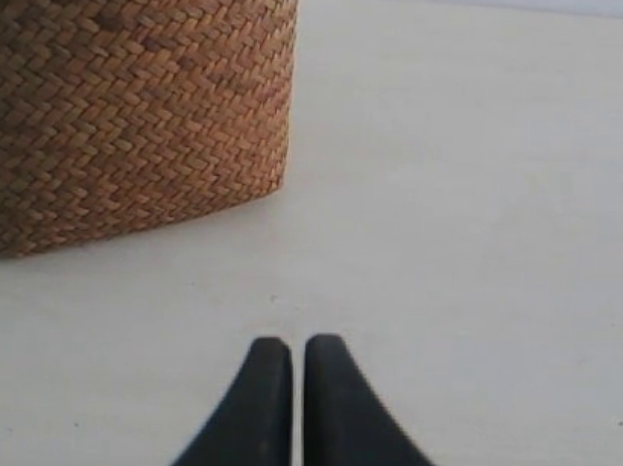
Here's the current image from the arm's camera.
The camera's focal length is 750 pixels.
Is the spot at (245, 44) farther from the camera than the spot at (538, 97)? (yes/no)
no
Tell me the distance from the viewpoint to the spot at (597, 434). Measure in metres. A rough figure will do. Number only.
0.32
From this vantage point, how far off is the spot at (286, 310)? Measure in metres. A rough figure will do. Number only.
0.35
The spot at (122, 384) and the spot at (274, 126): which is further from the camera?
spot at (274, 126)
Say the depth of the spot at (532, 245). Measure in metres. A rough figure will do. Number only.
0.41
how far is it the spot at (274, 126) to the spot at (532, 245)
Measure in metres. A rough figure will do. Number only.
0.15
